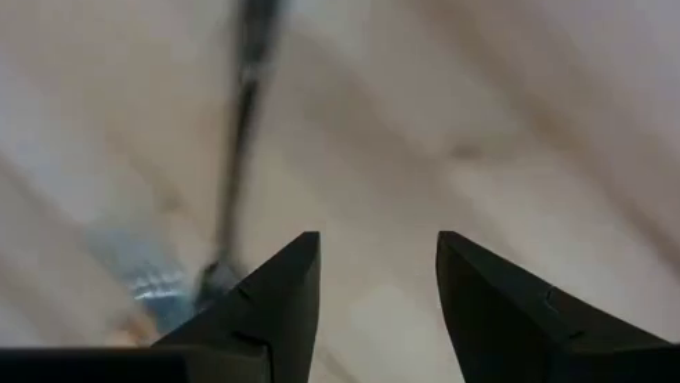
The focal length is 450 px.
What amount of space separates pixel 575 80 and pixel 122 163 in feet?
0.58

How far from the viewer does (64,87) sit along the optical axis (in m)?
0.18

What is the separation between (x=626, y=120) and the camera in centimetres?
14.9

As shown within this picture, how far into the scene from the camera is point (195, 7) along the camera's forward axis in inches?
6.43

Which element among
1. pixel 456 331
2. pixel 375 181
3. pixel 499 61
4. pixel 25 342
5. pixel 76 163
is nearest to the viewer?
pixel 456 331

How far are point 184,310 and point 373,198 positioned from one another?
0.10 metres

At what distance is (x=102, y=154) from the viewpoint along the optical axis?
0.19m

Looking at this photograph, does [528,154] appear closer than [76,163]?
Yes

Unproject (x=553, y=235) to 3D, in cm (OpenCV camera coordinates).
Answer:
(7.9, 1.6, 16.6)

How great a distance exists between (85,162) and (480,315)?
0.18 metres

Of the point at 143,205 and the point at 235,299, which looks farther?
the point at 143,205

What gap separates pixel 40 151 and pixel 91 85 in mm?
42

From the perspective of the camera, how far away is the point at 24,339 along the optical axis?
0.23 meters

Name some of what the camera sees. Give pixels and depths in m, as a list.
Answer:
- dark grey fork [245,112]: 0.173 m

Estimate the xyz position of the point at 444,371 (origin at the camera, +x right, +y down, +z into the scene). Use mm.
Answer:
(45, 77, 193)

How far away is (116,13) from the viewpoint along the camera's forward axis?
17.0 centimetres

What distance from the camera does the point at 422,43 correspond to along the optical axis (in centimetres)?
15.3

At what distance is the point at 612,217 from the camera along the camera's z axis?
6.29 inches
